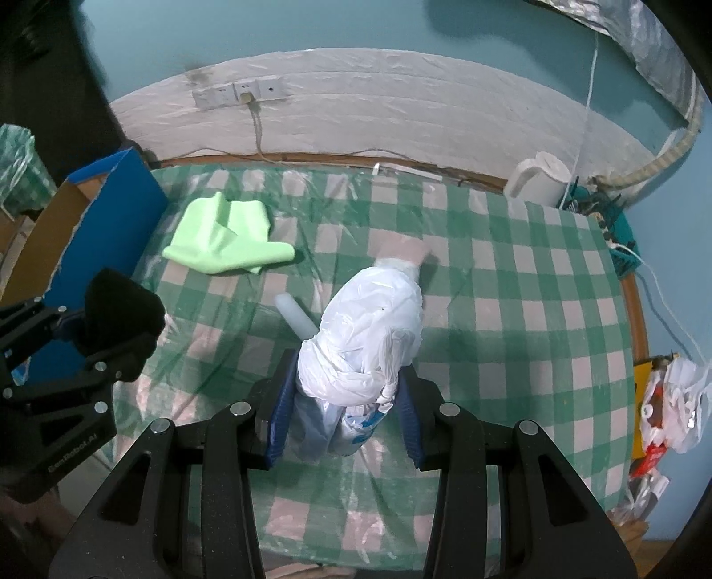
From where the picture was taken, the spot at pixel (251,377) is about 22.9 centimetres away.
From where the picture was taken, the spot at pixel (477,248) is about 27.9 centimetres away.
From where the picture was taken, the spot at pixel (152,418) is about 19.5 centimetres away.
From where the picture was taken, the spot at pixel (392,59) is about 51.7 centimetres away.
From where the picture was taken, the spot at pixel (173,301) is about 24.7 centimetres away.
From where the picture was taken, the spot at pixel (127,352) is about 11.6 centimetres away.
